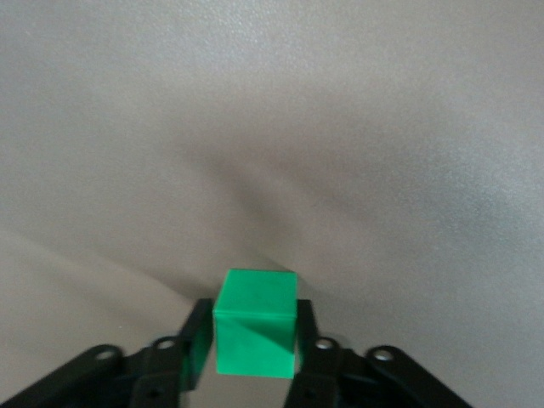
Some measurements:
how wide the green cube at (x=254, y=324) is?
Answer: roughly 3.3 cm
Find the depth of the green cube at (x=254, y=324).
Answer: roughly 13.3 cm
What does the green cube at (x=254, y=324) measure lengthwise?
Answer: roughly 4.7 cm
